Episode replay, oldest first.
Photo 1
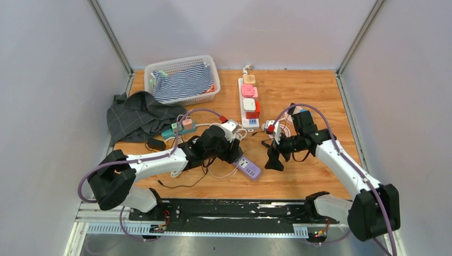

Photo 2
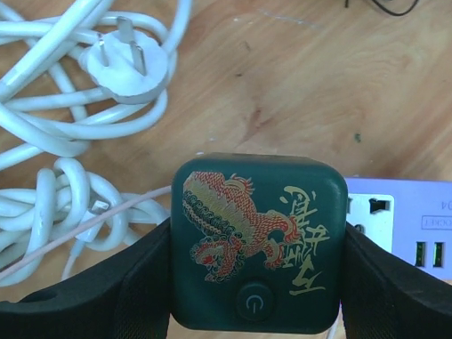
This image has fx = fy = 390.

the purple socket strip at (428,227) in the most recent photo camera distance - 18.8 centimeters.
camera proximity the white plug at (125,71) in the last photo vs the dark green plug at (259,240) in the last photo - The dark green plug.
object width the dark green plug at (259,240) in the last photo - 5.3 centimeters.
